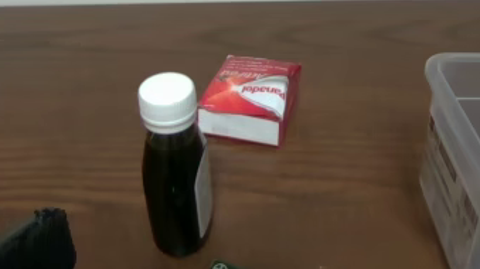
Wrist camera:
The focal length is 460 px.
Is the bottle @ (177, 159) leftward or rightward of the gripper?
left
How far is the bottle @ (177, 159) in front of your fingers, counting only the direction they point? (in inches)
about 5.1 in
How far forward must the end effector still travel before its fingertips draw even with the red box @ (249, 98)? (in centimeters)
about 24.9 cm
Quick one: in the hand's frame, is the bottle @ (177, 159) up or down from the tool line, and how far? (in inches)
3.2 in down
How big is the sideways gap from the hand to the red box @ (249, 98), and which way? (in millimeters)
25 mm left
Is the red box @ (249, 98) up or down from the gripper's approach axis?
down
